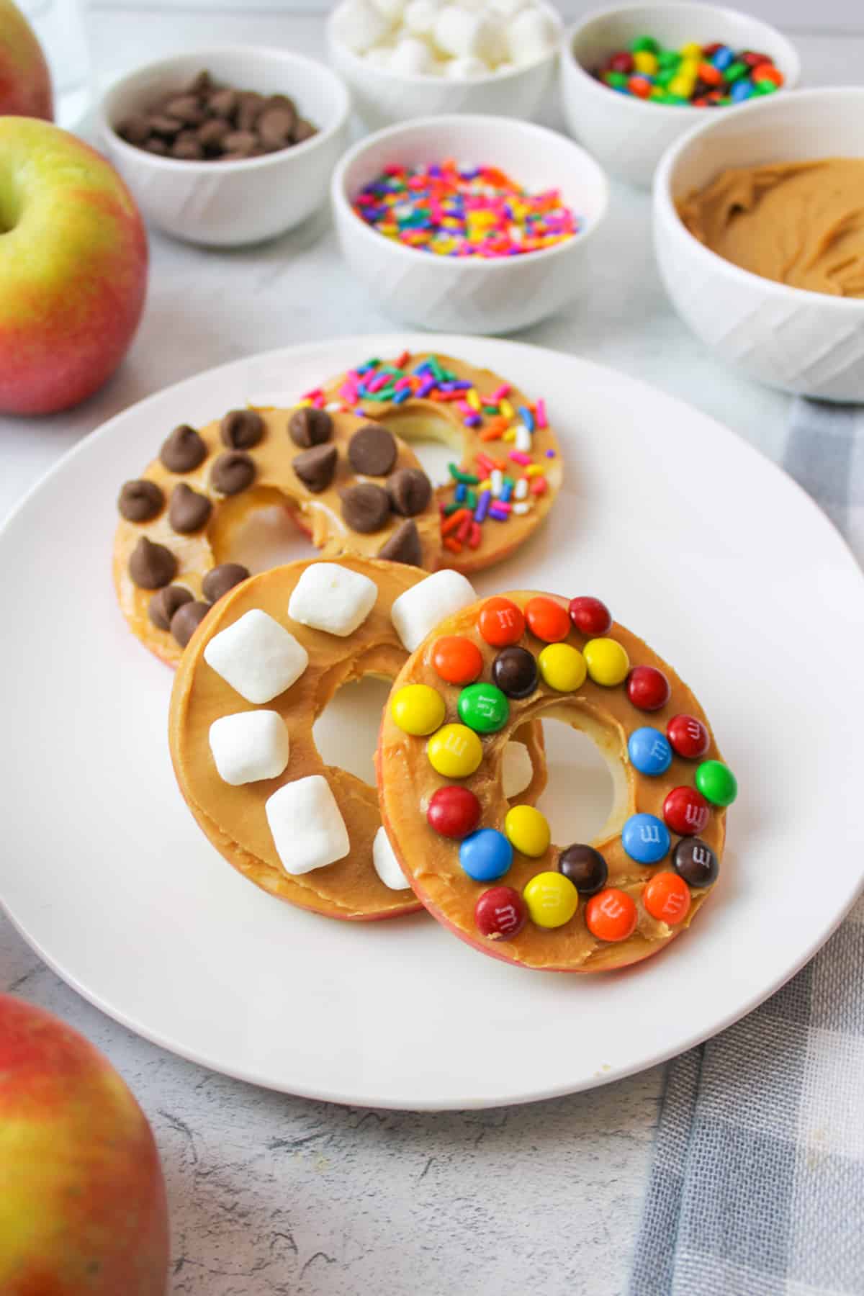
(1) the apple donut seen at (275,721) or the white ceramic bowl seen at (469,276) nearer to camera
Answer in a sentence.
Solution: Between the apple donut seen at (275,721) and the white ceramic bowl seen at (469,276), the one more in the foreground is the apple donut.
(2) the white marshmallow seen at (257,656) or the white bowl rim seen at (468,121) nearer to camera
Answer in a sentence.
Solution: Between the white marshmallow seen at (257,656) and the white bowl rim seen at (468,121), the one more in the foreground is the white marshmallow.
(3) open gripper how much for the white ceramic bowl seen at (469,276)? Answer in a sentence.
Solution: Side to side, the width of the white ceramic bowl seen at (469,276) is about 7.7cm.
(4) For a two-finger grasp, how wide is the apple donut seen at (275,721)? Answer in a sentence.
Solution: The physical width of the apple donut seen at (275,721) comes out to 7.7cm.
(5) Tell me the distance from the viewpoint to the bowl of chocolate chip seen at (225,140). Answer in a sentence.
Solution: From the lens, the bowl of chocolate chip seen at (225,140) is about 55.5cm away.
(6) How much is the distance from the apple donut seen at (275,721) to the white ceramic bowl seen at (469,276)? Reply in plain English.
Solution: Straight-line distance, the apple donut seen at (275,721) to the white ceramic bowl seen at (469,276): 16.8cm.
